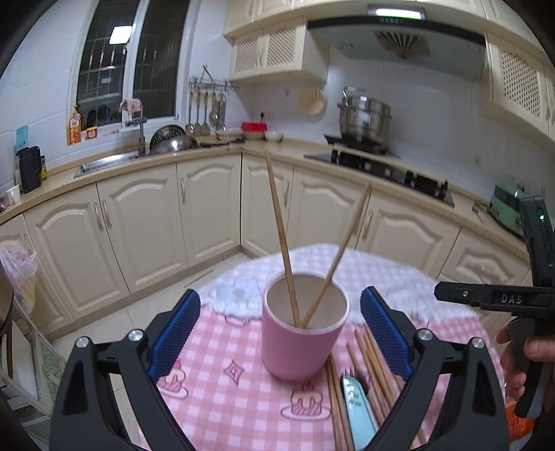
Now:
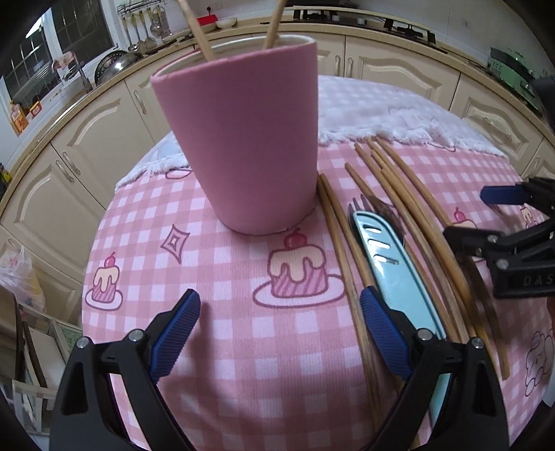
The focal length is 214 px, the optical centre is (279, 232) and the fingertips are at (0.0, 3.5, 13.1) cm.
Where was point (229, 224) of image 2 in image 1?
[271, 371]
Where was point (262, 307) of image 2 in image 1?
[284, 417]
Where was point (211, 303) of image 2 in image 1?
[255, 411]
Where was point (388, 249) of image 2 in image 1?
[357, 398]
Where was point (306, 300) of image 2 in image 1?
[309, 417]
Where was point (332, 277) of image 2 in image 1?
[324, 407]
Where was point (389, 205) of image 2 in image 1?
[365, 373]
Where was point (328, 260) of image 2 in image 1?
[323, 399]
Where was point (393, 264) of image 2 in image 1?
[358, 405]
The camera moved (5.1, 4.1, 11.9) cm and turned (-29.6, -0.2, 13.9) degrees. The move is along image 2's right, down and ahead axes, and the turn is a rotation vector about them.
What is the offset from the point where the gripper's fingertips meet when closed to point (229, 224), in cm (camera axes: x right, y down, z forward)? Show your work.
Match in image 1: (271, 371)
Lens distortion: too large to triangulate
Depth ≈ 14.0 cm
Right of the camera = (x - centre x) · depth / focal length = (229 - 279) · 14.0 / 214 = -3.3 cm
Down from the camera = (y - centre y) · depth / focal length = (224 - 232) · 14.0 / 214 = -0.5 cm
From the fingertips = (right, down, depth) - fingertips = (-3.3, -0.5, 14.0) - (0.0, 3.5, 13.1) = (-3.3, -4.0, 0.9) cm
Between the fingers? no
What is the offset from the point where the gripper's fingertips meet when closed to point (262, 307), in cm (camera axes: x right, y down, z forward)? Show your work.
Match in image 1: (284, 417)
Lens distortion: too large to triangulate
Depth ≈ 11.7 cm
Right of the camera ≈ -1.0 cm
Down from the camera ≈ 4.3 cm
From the fingertips = (right, down, depth) - fingertips = (-1.0, 4.3, 11.7) - (0.0, 3.5, 13.1) = (-1.0, 0.8, -1.4) cm
Between the fingers? yes
